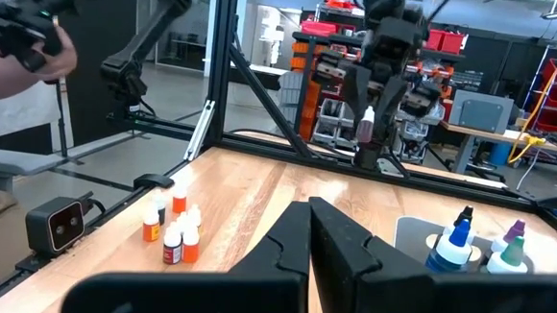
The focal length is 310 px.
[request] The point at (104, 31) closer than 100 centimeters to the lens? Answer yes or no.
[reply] No.
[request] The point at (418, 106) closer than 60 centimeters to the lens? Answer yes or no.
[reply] Yes.
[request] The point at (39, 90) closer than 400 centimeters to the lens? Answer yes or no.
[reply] Yes.
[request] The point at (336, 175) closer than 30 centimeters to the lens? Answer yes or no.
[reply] No.
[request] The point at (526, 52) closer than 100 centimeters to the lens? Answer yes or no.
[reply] No.
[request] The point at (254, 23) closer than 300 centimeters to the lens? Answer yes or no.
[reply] No.
